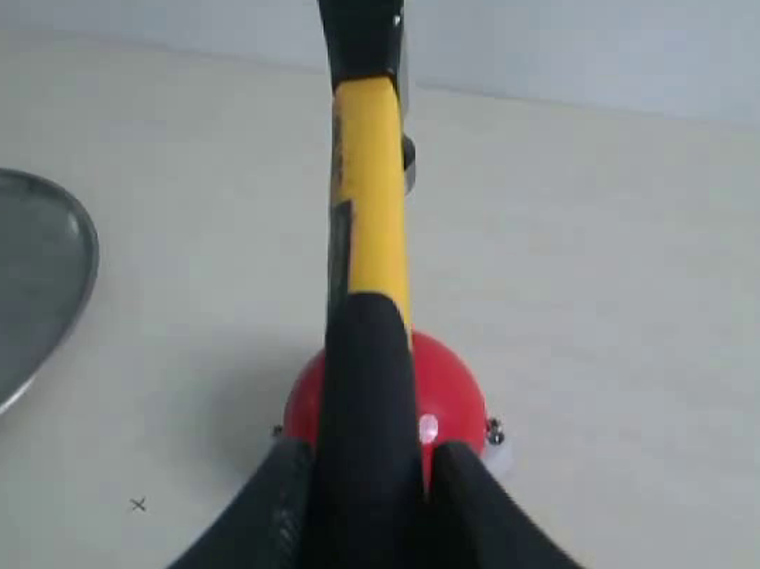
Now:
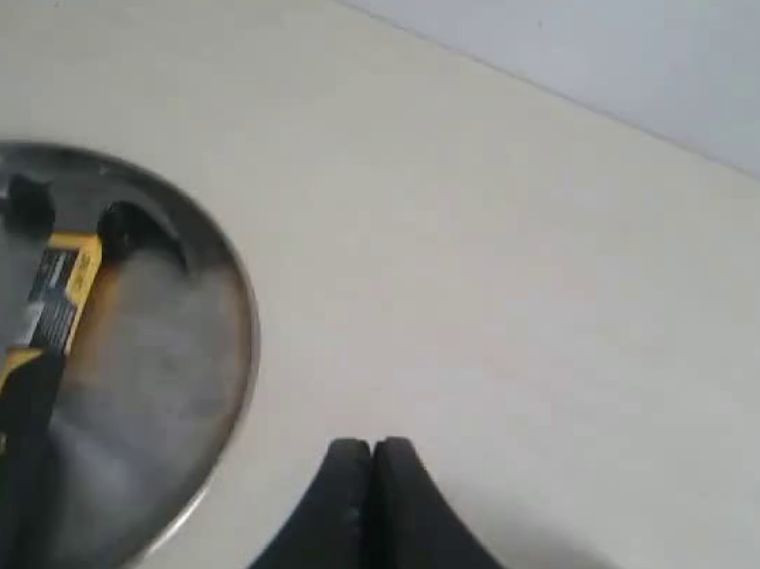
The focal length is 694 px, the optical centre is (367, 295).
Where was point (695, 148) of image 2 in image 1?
[462, 98]
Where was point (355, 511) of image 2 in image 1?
on the gripper
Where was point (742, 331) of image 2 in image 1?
[498, 202]
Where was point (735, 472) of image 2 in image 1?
[490, 289]
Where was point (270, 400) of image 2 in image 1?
[117, 304]
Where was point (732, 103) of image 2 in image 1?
[465, 51]
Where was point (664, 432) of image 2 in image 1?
[432, 274]
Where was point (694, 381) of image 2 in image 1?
[459, 240]
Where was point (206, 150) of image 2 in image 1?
[74, 163]
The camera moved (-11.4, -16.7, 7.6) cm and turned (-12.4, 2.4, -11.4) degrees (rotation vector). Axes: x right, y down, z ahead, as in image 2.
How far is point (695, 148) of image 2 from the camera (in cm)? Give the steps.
In image 1: (462, 98)
Lens distortion: small
Without the rotation = (462, 98) rotated by (12.4, -2.4, 11.4) degrees = (495, -52)
Disparity in x = 495 - 695 = -200 px
Pixels from centre = 495 - 367 = 128 px
Depth = (focal length * move right - pixels from centre * move ahead) / disparity = (694 * (-11.4) - 128 * 7.6) / (-200) = (-7911.6 - 972.8) / (-200) = -8884.4 / (-200) = 44.4 cm
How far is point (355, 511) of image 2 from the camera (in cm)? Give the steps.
In image 1: it moves with the camera, so can't triangulate
Estimated depth ≈ 9.1 cm
